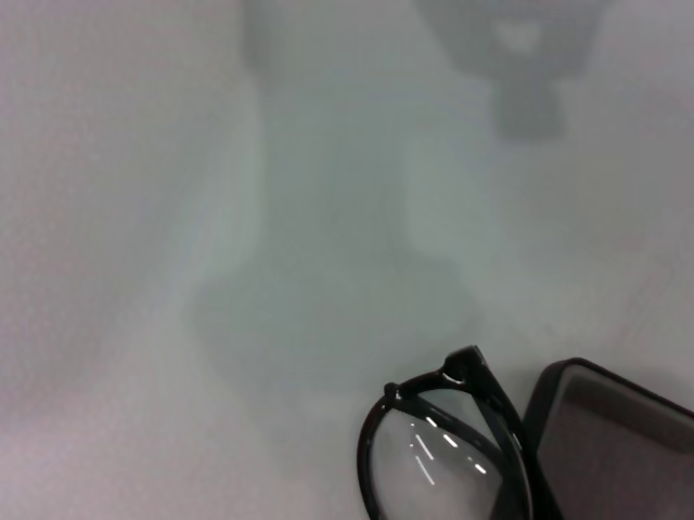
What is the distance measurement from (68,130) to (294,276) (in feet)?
0.295

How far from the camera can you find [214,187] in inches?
9.05

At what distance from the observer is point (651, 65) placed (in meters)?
0.286

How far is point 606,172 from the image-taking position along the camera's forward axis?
0.270 m

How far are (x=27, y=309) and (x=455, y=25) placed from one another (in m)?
0.191

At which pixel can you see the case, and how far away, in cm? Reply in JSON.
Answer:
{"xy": [607, 433], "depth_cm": 23.8}

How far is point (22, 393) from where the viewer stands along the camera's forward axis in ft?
0.667

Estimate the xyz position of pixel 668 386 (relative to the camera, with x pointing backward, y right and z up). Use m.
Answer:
(-0.256, 0.121, -0.048)

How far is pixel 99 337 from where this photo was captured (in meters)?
0.211

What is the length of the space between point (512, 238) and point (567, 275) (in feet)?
0.086

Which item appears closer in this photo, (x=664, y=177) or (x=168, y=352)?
(x=168, y=352)

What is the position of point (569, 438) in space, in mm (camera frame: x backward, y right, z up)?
(-234, 76, -62)

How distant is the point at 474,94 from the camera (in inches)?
10.33

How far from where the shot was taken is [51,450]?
0.663ft

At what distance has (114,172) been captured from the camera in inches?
8.77

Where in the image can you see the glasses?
[434,466]

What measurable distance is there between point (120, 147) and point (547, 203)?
160mm

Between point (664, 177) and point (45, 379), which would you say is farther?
point (664, 177)
